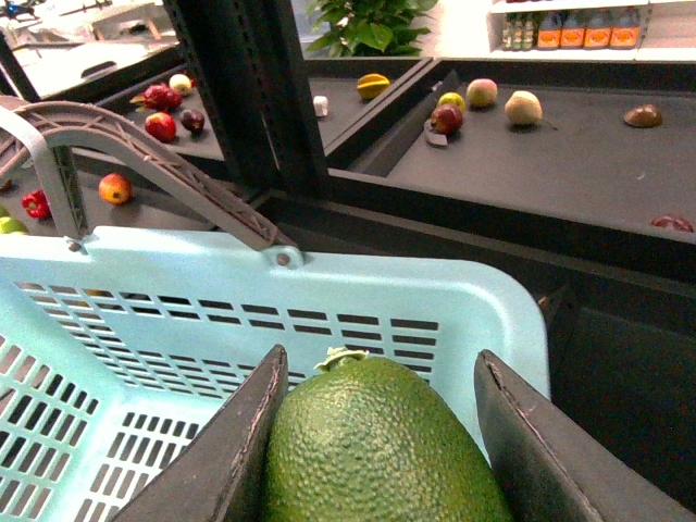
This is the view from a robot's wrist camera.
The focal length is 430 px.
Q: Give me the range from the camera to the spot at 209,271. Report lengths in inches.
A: Approximately 9.7 inches.
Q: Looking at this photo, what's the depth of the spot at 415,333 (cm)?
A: It's 23.2 centimeters away.
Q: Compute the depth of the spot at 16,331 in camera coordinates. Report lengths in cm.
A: Depth: 32.4 centimeters.
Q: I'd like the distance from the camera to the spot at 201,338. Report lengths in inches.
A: Maybe 11.9 inches.
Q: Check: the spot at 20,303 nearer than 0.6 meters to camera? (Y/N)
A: Y.
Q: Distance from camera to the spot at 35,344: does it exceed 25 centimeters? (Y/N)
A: Y.
